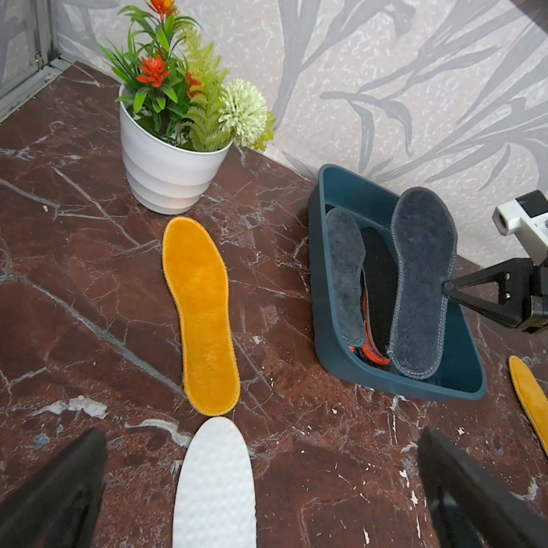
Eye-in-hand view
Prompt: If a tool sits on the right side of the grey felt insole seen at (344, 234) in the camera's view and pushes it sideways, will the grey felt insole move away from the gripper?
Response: No.

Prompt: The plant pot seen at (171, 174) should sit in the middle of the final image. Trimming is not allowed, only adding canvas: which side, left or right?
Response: Left.

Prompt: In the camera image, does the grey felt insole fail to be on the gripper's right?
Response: No.

